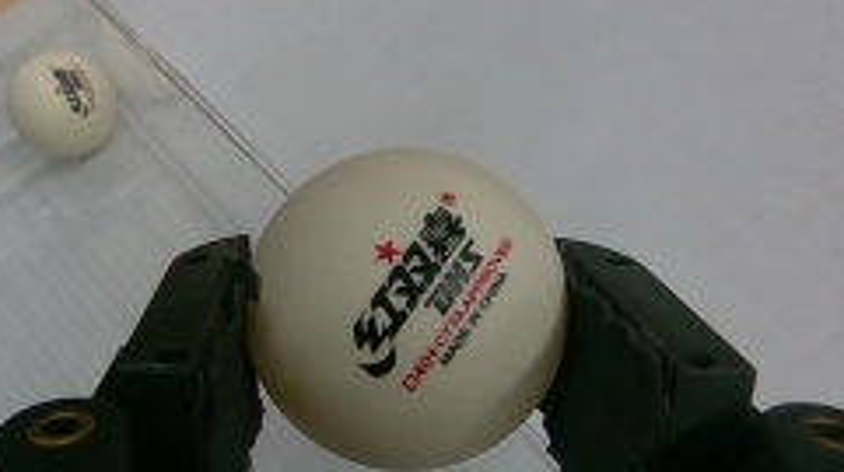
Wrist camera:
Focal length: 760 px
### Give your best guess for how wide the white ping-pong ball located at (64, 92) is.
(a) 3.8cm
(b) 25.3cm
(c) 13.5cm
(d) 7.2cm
a

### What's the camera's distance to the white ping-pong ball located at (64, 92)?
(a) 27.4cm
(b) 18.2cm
a

